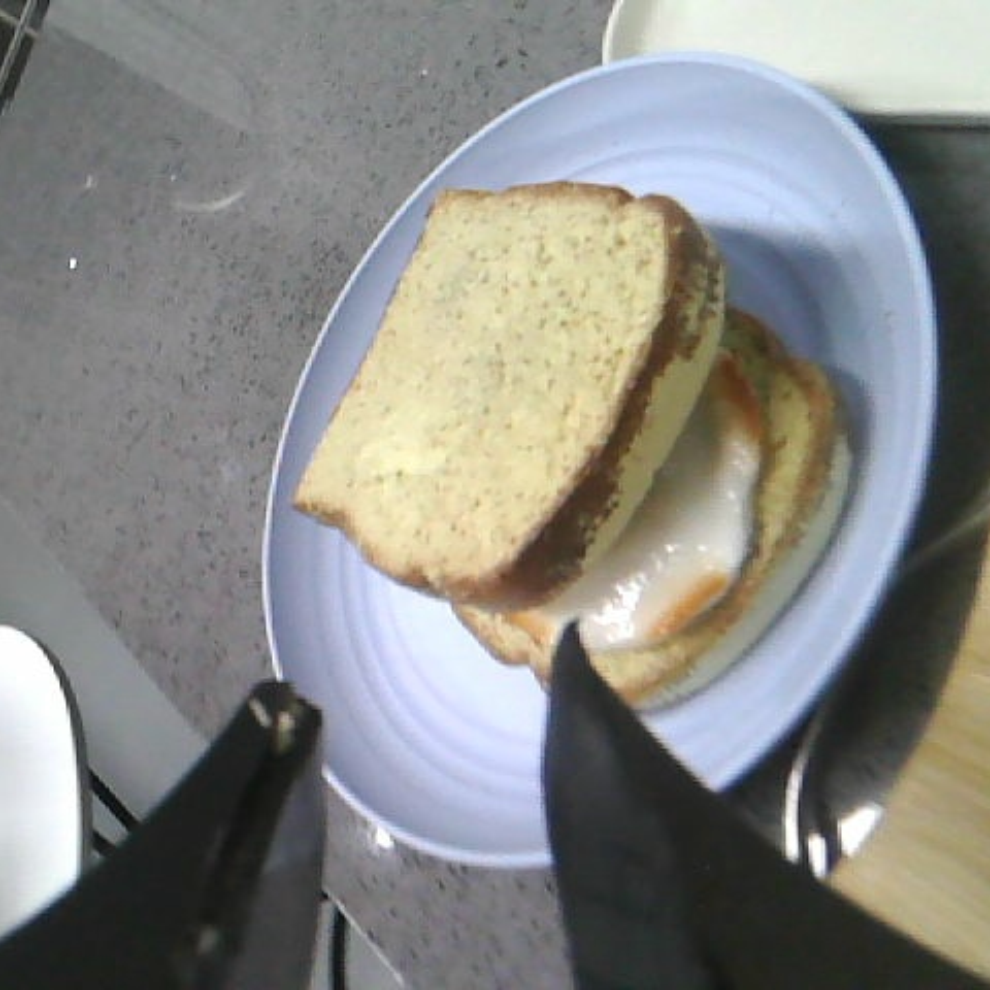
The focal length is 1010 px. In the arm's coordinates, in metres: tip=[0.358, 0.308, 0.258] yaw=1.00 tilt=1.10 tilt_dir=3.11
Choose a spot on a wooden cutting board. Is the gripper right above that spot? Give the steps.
Wooden cutting board: pixel (964, 867)
Spot straight below the gripper: (910, 861)
Gap right in the image ≈ 0.008 m
Gap up in the image ≈ -0.002 m
Image right, in the arm's axes = (cos(yaw), sin(yaw)) = (cos(1.00), sin(1.00)) = (0.540, 0.841)
Image up, in the arm's axes = (-sin(yaw), cos(yaw)) = (-0.841, 0.540)
Move = gap right * image right + gap up * image up = 0.008 * (0.540, 0.841) + (-0.002) * (-0.841, 0.540) = (0.006, 0.006) m
Target = tip + move = (0.358, 0.308) + (0.006, 0.006) = (0.364, 0.314) m
Distance to move = sqrt(0.006^2 + 0.006^2) = 0.008 m
Lined up (within 0.02 m)? 0.008 < 0.02, so yes
